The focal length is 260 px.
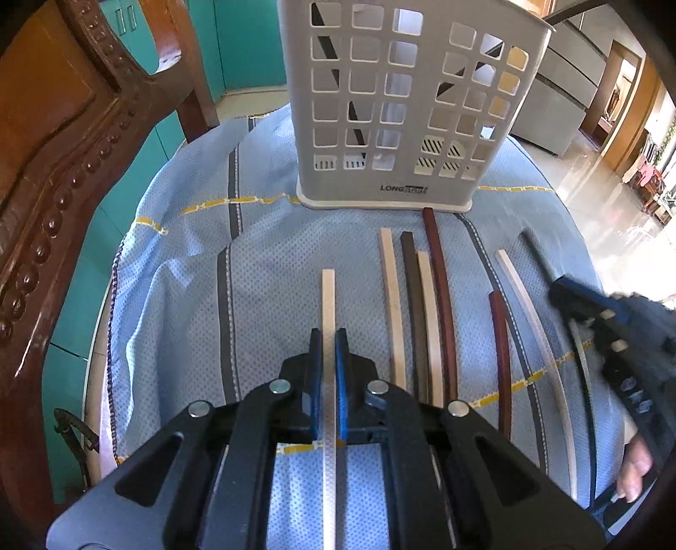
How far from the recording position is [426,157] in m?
0.140

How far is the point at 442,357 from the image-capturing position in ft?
0.414

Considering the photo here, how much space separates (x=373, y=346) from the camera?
128 millimetres

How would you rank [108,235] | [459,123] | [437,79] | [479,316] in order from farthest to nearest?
[108,235] > [479,316] > [459,123] > [437,79]

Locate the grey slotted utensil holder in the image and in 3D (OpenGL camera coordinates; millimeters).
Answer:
[402,106], at (39, 86, -111)

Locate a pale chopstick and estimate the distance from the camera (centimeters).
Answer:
(328, 292), 14.0 centimeters

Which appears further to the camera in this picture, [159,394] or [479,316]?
[479,316]

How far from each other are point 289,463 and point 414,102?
0.614 ft

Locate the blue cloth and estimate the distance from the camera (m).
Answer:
(190,296), 0.134 m

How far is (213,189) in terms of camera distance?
0.171m

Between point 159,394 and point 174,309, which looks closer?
point 159,394

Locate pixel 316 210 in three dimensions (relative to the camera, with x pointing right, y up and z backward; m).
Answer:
(-0.007, 0.041, -0.171)

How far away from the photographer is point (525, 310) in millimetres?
138

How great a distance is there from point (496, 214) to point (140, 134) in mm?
275

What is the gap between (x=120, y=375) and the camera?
0.099 meters

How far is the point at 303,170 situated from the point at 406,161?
65mm

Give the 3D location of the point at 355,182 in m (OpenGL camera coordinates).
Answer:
(0.018, 0.059, -0.161)

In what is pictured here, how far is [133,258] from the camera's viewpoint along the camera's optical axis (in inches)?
5.15

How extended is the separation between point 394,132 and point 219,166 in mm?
134

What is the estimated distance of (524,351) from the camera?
0.125 metres
